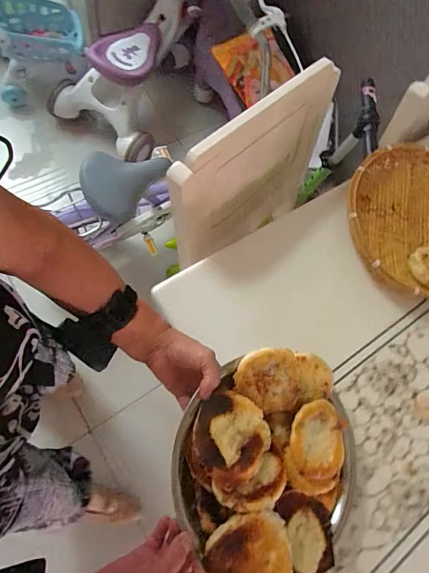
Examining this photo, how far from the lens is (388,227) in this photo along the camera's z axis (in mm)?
701

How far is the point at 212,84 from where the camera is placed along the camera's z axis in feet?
4.518

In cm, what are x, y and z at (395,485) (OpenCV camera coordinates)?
(27.5, 29.8, 59.6)

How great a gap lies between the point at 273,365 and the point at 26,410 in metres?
0.307

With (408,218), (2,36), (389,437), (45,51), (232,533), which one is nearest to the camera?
(232,533)

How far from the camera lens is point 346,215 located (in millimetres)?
641

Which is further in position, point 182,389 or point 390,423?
point 390,423

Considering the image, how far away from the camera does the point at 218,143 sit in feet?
1.704

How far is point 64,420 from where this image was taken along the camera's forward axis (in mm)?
1209

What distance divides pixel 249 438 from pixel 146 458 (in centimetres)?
82.8

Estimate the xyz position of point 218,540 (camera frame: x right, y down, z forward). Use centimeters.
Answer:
(0.5, 28.2, 45.5)

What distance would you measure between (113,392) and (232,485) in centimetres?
87.1

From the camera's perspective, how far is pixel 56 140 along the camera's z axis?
143.0 centimetres

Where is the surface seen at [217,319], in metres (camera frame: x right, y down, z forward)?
(0.006, 0.052, 0.636)

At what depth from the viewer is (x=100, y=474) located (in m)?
1.172

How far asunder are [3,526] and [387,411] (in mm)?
619

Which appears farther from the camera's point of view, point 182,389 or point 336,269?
point 336,269

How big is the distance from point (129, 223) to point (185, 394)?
2.489 feet

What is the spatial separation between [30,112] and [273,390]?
1.368m

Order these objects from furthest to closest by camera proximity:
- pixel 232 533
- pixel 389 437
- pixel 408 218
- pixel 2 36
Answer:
pixel 2 36, pixel 408 218, pixel 389 437, pixel 232 533

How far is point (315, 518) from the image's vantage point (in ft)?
1.678

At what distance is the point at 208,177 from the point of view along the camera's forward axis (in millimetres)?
548

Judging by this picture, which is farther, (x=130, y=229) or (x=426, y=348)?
(x=130, y=229)
